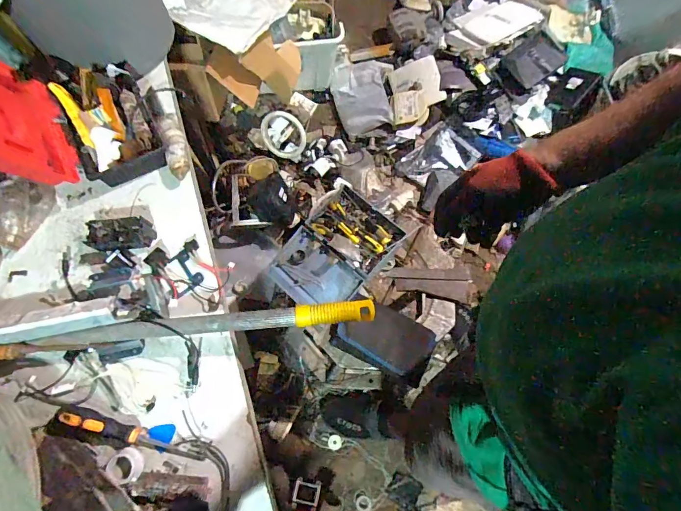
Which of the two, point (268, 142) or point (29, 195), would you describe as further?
point (268, 142)

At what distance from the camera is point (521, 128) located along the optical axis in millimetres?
1383

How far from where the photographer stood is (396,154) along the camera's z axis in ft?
4.692

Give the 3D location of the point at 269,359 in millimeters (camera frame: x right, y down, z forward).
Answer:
(-218, 321, 1202)

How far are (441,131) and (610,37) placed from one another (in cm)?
74.0

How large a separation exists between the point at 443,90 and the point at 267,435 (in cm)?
129.1

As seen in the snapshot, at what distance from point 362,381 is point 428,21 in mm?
1346

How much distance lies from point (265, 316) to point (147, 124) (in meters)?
0.379

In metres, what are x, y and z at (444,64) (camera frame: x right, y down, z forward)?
(0.379, -0.699, 1.422)

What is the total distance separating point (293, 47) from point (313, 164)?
0.369 meters

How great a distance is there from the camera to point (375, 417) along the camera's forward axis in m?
1.167

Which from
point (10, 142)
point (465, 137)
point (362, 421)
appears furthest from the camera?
point (465, 137)

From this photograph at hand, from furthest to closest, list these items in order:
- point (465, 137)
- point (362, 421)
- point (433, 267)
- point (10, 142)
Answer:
point (465, 137), point (362, 421), point (433, 267), point (10, 142)

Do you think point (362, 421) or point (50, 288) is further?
point (362, 421)

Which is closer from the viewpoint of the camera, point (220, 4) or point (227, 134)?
point (220, 4)

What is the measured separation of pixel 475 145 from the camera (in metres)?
1.366

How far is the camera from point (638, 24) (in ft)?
4.482

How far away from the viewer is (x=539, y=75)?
53.37 inches

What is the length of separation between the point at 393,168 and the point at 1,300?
3.802ft

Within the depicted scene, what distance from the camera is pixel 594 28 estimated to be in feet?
4.633

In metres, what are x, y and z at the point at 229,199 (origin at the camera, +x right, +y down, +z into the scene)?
(-0.378, -0.190, 1.319)

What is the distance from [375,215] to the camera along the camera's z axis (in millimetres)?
970

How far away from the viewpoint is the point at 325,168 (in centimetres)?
135.5
